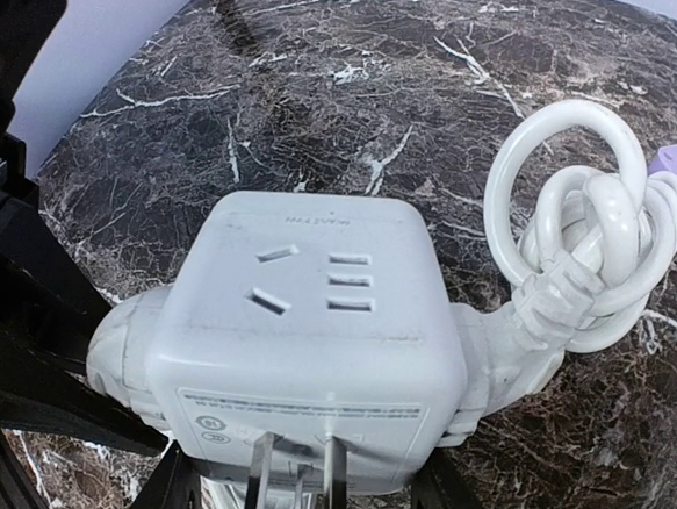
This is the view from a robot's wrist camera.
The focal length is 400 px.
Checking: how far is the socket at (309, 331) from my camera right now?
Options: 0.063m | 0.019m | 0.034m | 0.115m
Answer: 0.063m
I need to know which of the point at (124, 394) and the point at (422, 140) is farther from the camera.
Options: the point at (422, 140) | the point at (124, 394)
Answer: the point at (422, 140)
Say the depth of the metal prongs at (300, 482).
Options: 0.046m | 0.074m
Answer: 0.074m
